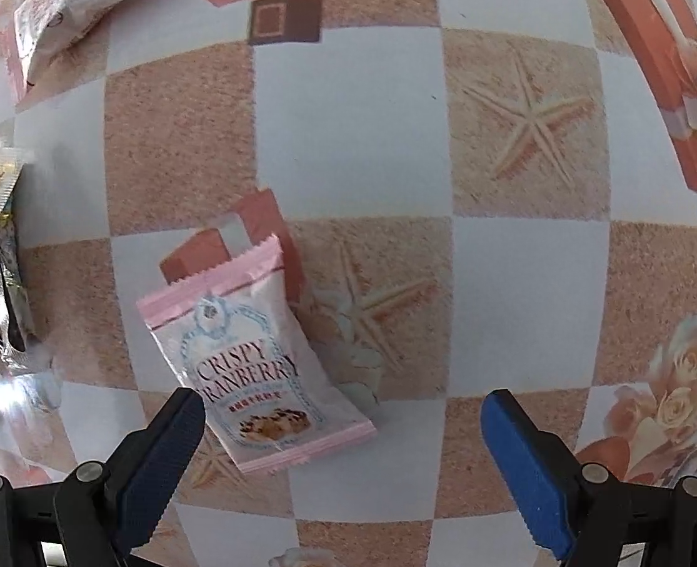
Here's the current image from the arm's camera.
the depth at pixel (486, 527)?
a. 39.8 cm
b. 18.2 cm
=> b
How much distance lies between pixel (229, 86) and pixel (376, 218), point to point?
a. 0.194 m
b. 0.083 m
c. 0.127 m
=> b
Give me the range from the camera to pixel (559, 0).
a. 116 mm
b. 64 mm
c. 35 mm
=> a
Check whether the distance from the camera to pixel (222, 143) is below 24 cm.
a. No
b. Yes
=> b
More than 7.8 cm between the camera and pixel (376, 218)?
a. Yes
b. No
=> a
